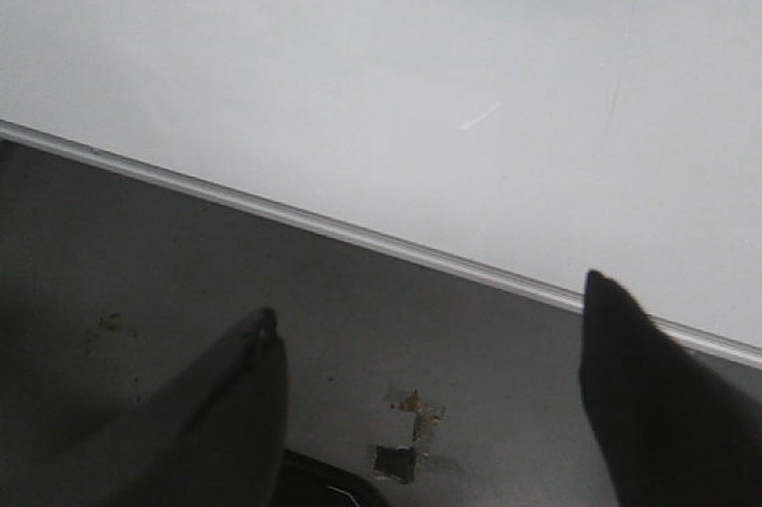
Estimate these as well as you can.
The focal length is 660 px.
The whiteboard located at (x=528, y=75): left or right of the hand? right
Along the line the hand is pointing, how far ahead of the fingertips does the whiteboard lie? ~0.271 m
